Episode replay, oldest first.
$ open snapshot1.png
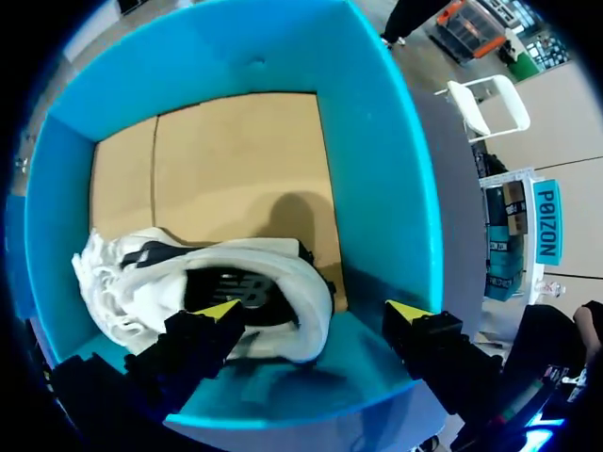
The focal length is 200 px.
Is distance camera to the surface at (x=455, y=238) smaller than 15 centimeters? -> No.
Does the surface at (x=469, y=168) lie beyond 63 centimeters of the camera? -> No.
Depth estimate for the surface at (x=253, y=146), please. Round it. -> I'd estimate 19 centimeters.
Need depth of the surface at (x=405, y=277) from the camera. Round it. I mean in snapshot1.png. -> It's roughly 11 centimeters from the lens.
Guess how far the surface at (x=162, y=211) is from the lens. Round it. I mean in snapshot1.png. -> Close to 17 centimeters.
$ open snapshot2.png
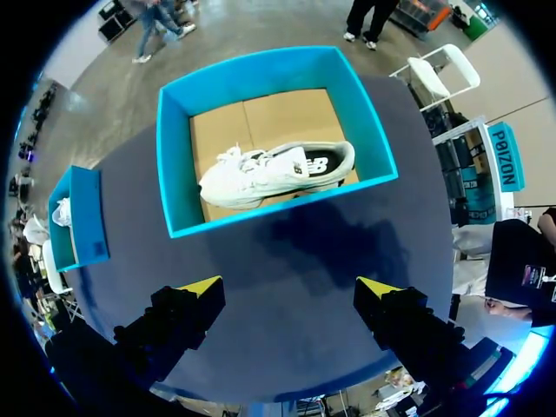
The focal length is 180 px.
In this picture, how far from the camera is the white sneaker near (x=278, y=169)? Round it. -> Around 28 centimeters.
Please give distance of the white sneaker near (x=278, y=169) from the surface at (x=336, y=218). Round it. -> Close to 18 centimeters.
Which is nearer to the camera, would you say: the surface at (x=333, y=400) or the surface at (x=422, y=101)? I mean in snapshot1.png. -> The surface at (x=333, y=400) is the nearer one.
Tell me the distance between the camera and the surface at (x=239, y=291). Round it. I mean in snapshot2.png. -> Its depth is about 38 centimeters.
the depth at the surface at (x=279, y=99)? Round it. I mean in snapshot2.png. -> Close to 38 centimeters.
